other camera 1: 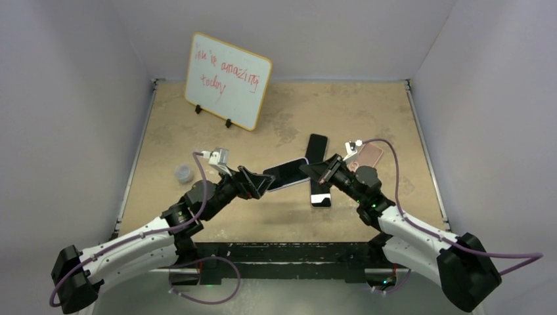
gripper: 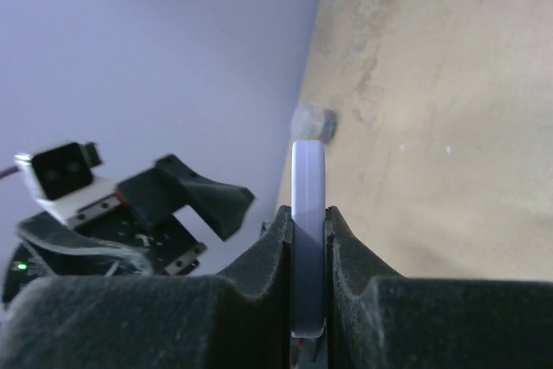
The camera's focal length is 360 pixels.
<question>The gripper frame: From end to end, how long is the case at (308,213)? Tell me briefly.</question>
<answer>End to end, the case at (308,213) spans about 6.4 centimeters.</answer>
